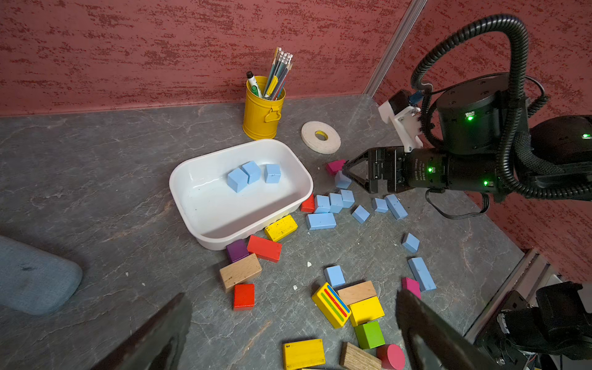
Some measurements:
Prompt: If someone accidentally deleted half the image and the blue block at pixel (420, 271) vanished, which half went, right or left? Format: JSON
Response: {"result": "right"}

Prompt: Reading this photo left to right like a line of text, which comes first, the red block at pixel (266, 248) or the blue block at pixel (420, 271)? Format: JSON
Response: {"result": "the red block"}

